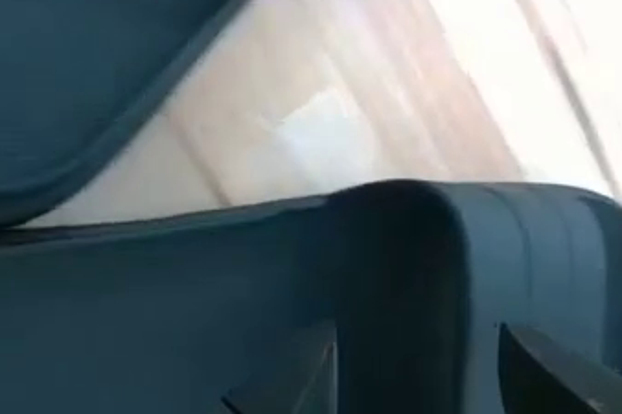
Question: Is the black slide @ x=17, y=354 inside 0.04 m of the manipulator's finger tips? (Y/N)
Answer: N

